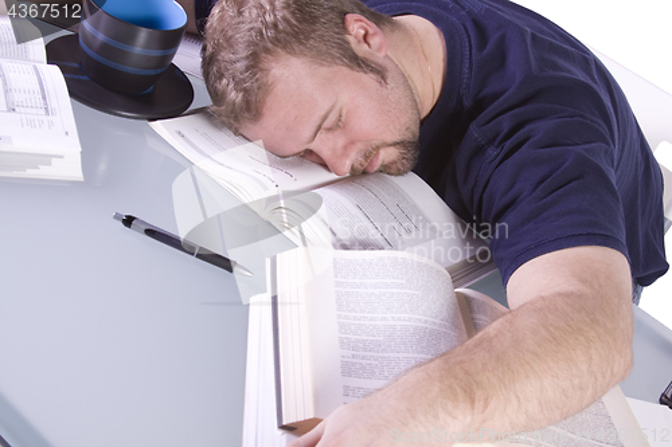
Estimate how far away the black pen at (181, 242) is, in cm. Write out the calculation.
Edge pixels: (113, 213), (250, 276)
Actual size parallel to the image plane ~ 18.6 cm
Size in the image = sqrt((250 - 113)**2 + (276 - 213)**2) = 151 px
Focal length ~ 520 px
Distance = focal length * actual size / size in the image = 520 * 18.6 / 151 = 64.1 cm
